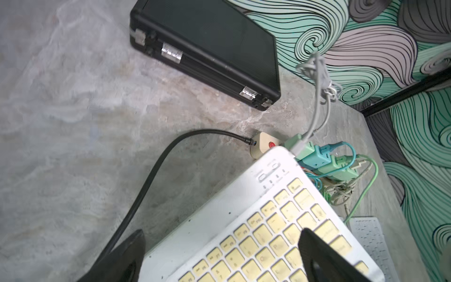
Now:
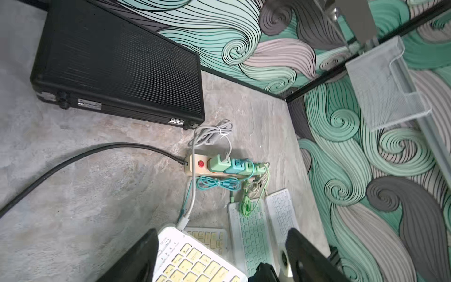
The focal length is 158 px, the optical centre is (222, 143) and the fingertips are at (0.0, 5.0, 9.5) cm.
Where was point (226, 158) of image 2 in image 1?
[306, 141]
